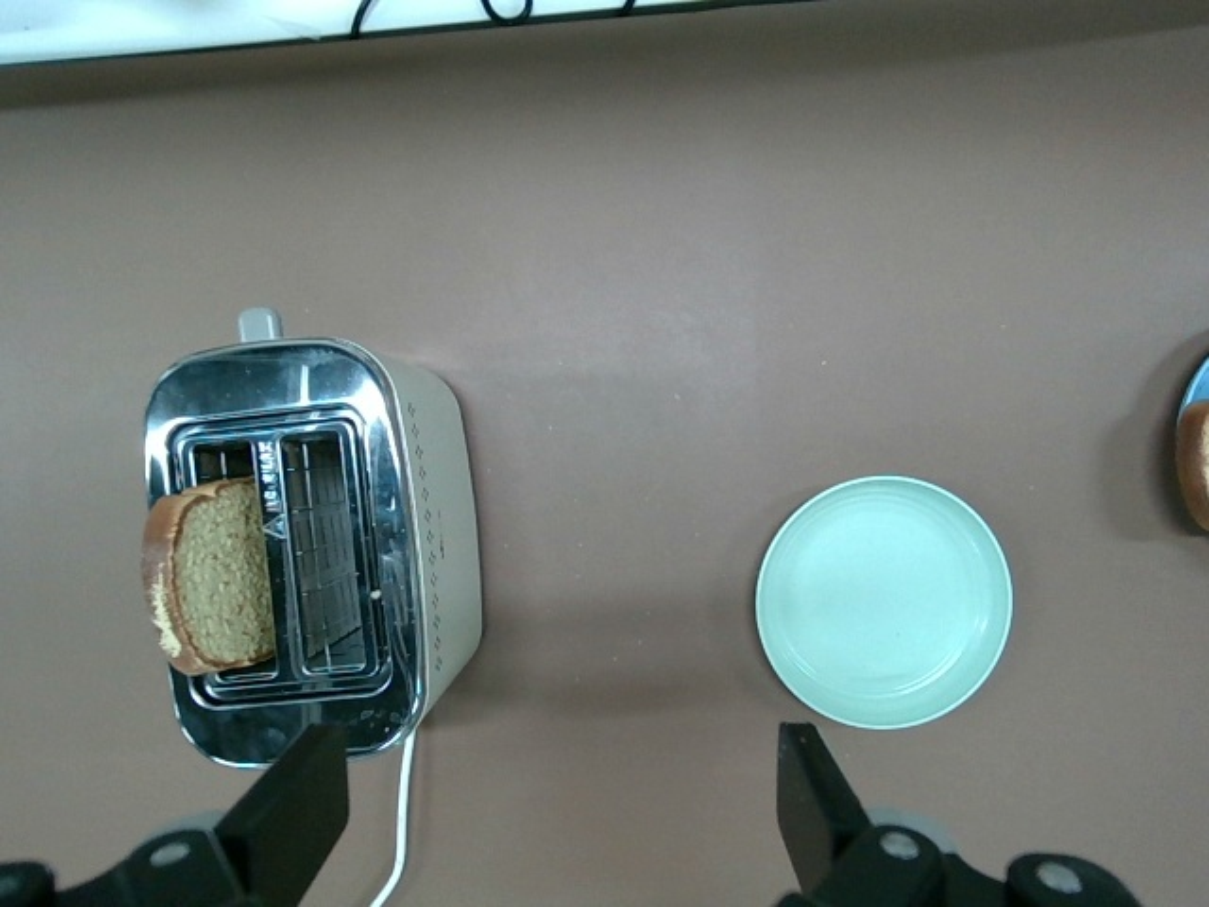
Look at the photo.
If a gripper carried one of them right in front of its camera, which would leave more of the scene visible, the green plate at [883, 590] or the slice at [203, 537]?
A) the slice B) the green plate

A

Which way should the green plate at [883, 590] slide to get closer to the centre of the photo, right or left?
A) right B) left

B

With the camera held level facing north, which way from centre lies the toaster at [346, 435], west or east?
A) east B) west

B

